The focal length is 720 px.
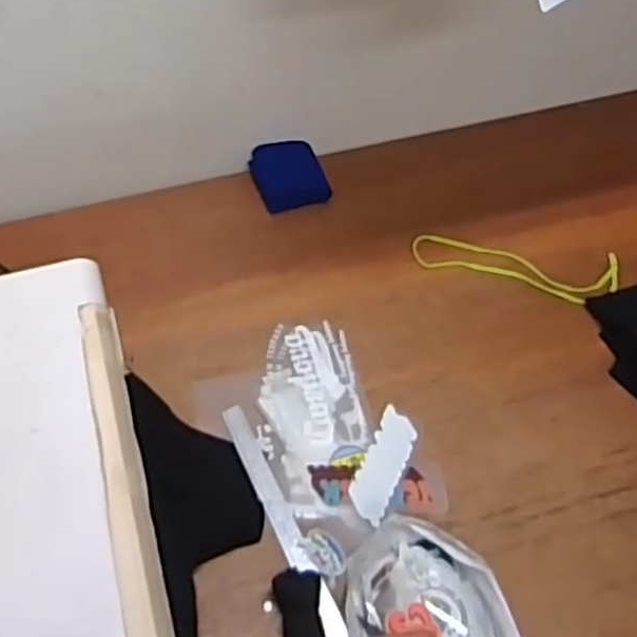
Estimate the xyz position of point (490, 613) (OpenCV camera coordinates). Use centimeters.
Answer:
(17.5, 29.1, 81.9)

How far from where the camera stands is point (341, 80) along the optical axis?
1.151 m

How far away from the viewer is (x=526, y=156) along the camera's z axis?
1.239 m

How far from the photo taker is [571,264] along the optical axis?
44.10 inches

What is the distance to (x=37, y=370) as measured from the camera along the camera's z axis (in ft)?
2.512

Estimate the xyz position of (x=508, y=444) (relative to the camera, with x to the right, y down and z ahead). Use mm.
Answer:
(237, 148, 959)

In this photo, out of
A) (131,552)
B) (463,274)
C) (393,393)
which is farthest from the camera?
(463,274)

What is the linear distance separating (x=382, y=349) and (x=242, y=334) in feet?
0.635

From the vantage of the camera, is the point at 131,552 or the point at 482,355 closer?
the point at 131,552

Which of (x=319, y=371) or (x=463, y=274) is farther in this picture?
(x=463, y=274)

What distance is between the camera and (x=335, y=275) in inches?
42.86

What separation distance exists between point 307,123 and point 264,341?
0.406 m

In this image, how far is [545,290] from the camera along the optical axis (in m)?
1.091

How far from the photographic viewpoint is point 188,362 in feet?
3.203

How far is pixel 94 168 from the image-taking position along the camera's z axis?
1.135 m

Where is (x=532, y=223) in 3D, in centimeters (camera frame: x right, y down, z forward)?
(34.9, -16.2, 117.9)

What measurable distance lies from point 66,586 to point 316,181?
27.35 inches

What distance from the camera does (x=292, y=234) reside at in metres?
1.132

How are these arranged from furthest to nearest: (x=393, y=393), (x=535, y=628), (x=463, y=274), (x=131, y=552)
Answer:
1. (x=463, y=274)
2. (x=393, y=393)
3. (x=535, y=628)
4. (x=131, y=552)

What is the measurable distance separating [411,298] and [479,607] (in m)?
0.406

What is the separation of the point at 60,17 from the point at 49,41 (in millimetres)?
41

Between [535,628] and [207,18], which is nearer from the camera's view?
[535,628]

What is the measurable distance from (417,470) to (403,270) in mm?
305
